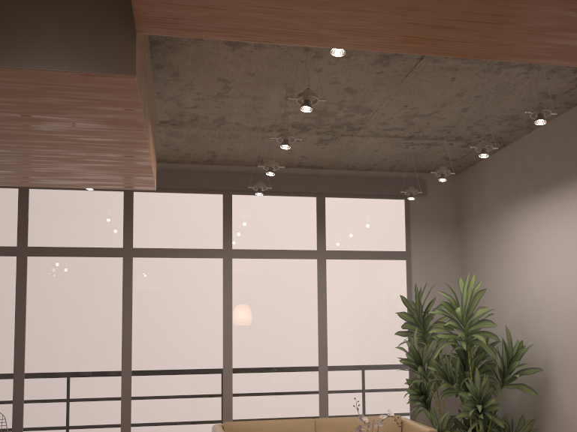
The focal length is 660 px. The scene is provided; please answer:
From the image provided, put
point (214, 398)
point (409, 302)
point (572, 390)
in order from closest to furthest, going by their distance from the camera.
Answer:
point (572, 390)
point (214, 398)
point (409, 302)

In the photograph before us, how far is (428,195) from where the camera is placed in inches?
297

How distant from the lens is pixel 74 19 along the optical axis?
2710 millimetres

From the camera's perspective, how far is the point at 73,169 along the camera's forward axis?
4182 millimetres

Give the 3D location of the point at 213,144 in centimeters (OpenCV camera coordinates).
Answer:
(-71, -68, 644)

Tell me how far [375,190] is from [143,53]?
14.7ft

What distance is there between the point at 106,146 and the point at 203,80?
136 cm

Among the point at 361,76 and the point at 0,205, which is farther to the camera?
the point at 0,205

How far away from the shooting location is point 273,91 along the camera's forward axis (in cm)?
507

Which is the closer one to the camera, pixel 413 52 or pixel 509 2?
pixel 509 2

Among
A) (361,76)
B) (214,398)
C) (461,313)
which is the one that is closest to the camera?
(361,76)

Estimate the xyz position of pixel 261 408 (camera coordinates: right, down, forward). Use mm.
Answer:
(-283, 2022, 6839)

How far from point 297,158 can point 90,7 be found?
14.2ft

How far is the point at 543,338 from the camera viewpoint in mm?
5667

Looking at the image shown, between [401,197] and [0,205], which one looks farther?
[401,197]

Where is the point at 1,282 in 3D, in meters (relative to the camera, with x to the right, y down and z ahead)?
(-2.84, 0.66, 6.67)

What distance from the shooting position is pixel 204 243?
705 cm

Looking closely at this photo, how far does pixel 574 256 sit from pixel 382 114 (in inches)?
77.0

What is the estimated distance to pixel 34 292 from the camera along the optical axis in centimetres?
670

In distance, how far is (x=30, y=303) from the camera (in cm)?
667

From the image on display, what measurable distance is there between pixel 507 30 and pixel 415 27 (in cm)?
37

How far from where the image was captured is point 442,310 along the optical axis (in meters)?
5.74

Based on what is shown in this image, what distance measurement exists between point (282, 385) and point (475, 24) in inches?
198
